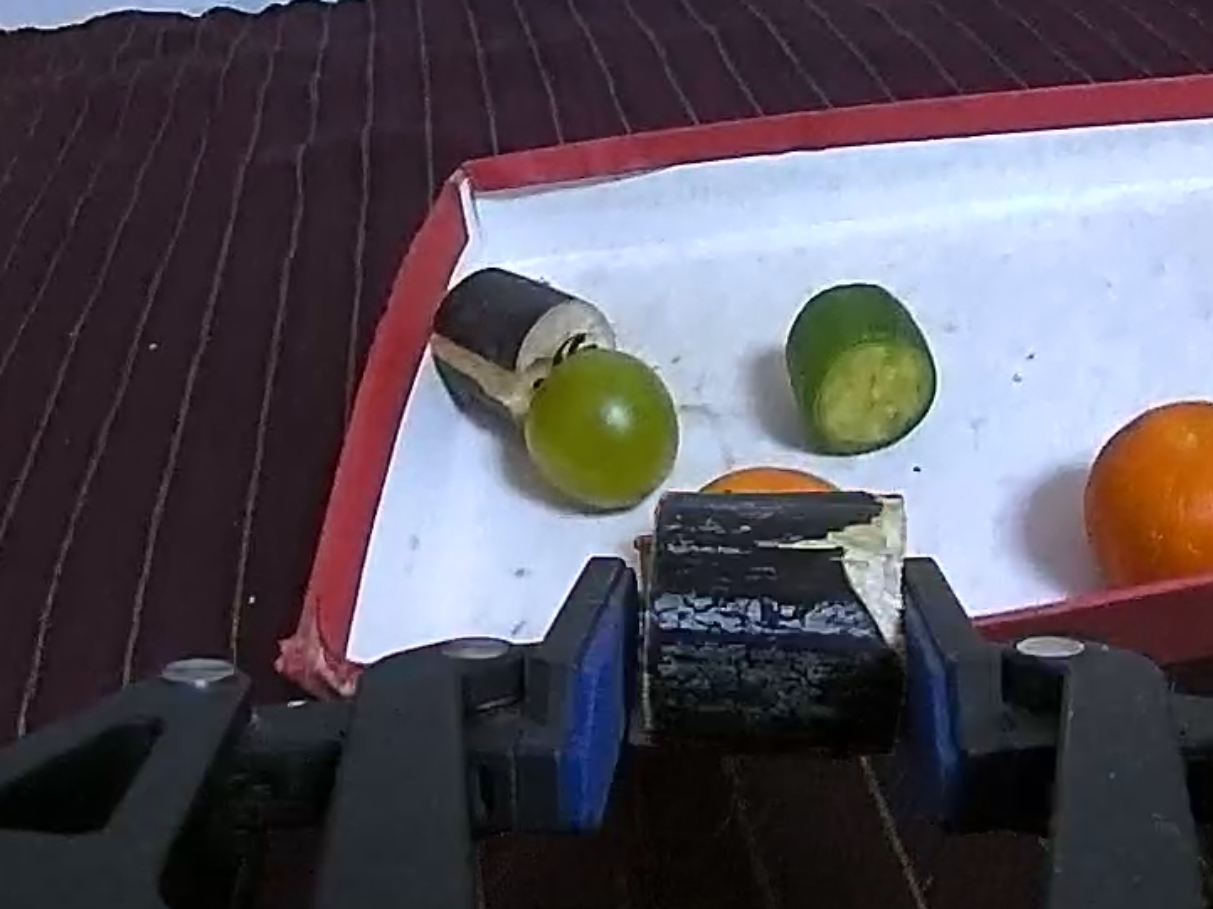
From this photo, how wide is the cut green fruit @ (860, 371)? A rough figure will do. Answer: 0.03 m
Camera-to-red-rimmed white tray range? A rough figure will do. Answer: 0.35 m
